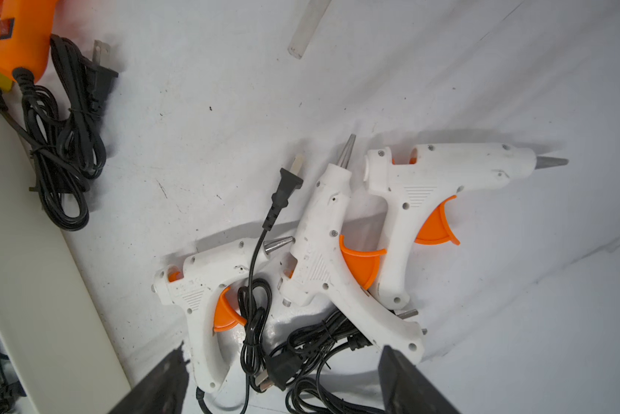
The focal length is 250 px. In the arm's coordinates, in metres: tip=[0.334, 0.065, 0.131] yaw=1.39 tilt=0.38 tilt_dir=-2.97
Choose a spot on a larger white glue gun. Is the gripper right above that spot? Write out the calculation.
Larger white glue gun: pixel (320, 274)
Going straight down, the gripper lands at: (304, 279)
Error right in the picture ~ 0.012 m
Error up in the picture ~ 0.005 m
Picture right, in the arm's axes = (cos(yaw), sin(yaw)) = (cos(1.39), sin(1.39)) = (0.180, 0.984)
Picture up, in the arm's axes = (-sin(yaw), cos(yaw)) = (-0.984, 0.180)
Move = error right * picture right + error up * picture up = 0.012 * (0.180, 0.984) + 0.005 * (-0.984, 0.180) = (-0.003, 0.013) m
Target = tip + move = (0.334, 0.065) + (-0.003, 0.013) = (0.331, 0.078) m
Distance to move = sqrt((-0.003)**2 + 0.013**2) = 0.013 m
Lined up (within 0.02 m)? 0.013 < 0.02, so yes
